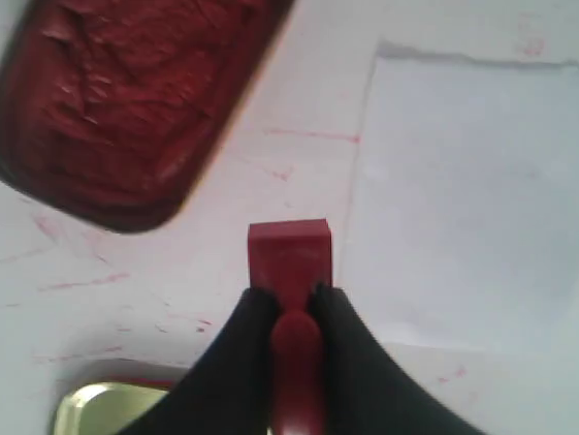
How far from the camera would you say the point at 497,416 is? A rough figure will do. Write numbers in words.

twenty-five centimetres

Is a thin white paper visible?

yes

